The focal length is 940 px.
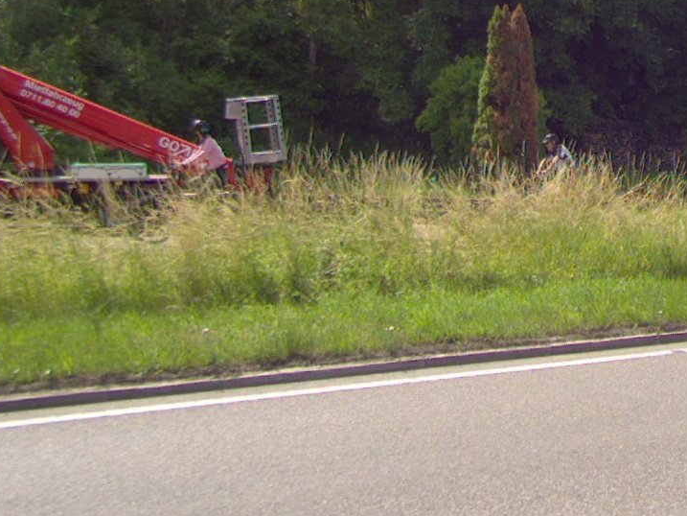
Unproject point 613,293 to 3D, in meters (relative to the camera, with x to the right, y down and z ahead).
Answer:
(2.42, 0.34, 8.36)

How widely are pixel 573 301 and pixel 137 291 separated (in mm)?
3532

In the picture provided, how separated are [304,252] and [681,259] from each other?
3.92 meters

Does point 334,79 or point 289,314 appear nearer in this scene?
point 289,314

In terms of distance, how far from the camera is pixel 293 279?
8.65 metres

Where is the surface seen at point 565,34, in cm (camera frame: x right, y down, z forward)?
(778, -763, 3258)

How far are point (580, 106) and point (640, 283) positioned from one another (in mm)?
23059

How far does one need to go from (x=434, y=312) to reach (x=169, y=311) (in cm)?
203

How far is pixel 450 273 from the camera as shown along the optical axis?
364 inches

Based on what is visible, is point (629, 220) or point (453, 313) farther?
point (629, 220)

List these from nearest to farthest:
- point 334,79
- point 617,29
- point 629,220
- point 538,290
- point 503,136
point 538,290
point 629,220
point 503,136
point 617,29
point 334,79

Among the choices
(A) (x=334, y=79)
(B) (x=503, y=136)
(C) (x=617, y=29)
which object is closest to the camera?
(B) (x=503, y=136)

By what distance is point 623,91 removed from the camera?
1471 inches

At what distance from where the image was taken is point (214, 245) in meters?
8.82

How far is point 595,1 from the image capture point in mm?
29776

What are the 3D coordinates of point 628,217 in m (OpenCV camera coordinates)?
(3.19, -0.41, 10.37)

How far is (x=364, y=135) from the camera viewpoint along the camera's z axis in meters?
32.9

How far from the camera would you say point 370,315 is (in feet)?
24.6

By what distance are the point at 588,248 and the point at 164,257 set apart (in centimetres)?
417

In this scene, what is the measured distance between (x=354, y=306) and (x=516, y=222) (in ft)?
9.92

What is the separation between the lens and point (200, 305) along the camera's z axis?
8.22m

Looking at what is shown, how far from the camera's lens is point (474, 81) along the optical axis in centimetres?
2077
